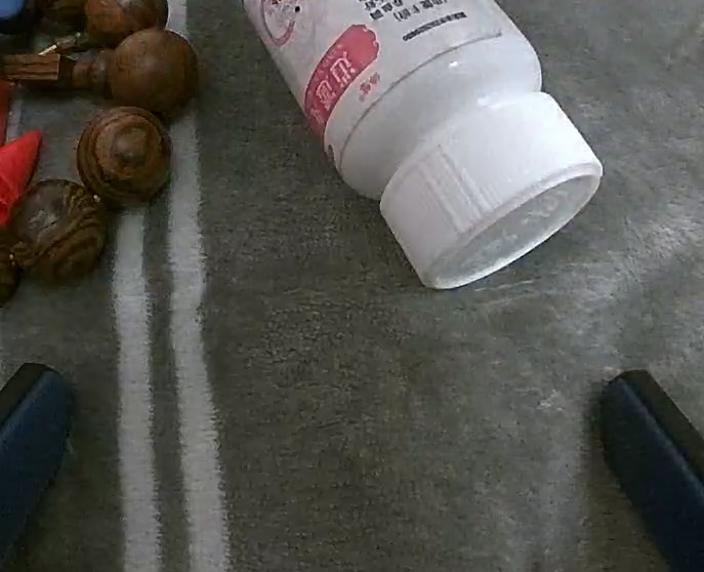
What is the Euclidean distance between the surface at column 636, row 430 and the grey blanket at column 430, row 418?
3.4 cm
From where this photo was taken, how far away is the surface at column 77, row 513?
9.8 cm
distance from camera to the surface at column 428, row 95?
9.9 cm
